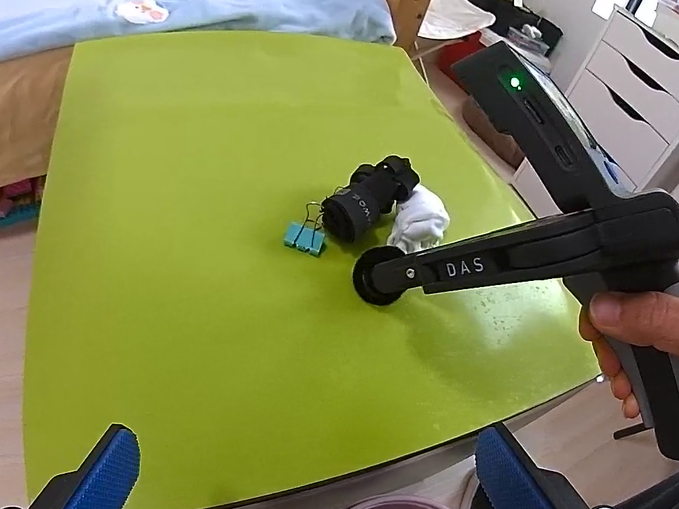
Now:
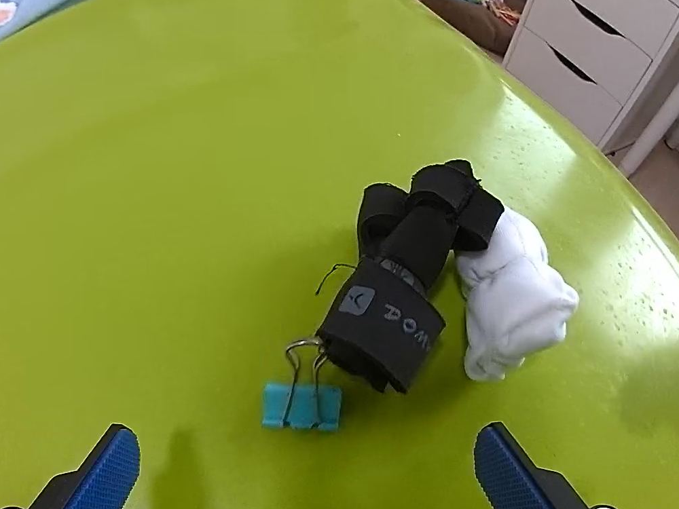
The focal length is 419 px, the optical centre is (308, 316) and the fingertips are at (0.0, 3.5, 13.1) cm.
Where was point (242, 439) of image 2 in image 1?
[270, 246]
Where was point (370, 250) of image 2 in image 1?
[354, 183]
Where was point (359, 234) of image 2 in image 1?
[351, 179]
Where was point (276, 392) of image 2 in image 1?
[294, 226]
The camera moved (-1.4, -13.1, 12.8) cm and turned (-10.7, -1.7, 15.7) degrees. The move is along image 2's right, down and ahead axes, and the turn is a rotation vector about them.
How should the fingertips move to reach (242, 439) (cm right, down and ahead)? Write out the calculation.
Same point in image 1: (270, 246)
Lens distortion: small
Without the rotation = (270, 246) rotated by (10.7, 1.7, -15.7) degrees = (252, 175)
Disparity in y = 175 - 439 = -264 px
Pixels from centre = 175 - 316 = -141 px
Depth = (focal length * move down - pixels from centre * move ahead) / disparity = (419 * (-13.1) - (-141) * 12.8) / (-264) = (-5488.9 - (-1804.8)) / (-264) = -3684.1 / (-264) = 14.0 cm
Right of the camera ≈ -2.3 cm
Down from the camera ≈ 4.3 cm
Offset = (right, down, depth) - fingertips = (-2.3, 4.3, 14.0) - (0.0, 3.5, 13.1) = (-2.3, 0.8, 0.9) cm
Between the fingers? maybe
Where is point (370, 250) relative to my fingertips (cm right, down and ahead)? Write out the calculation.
Same point in image 1: (354, 183)
Lens distortion: too large to triangulate
Depth ≈ 13.7 cm
Right of the camera = (x - centre x) * depth / focal length = (370 - 308) * 13.7 / 419 = 2.0 cm
Down from the camera = (y - centre y) * depth / focal length = (250 - 316) * 13.7 / 419 = -2.2 cm
Offset = (right, down, depth) - fingertips = (2.0, -2.2, 13.7) - (0.0, 3.5, 13.1) = (2.0, -5.7, 0.6) cm
Between the fingers? no
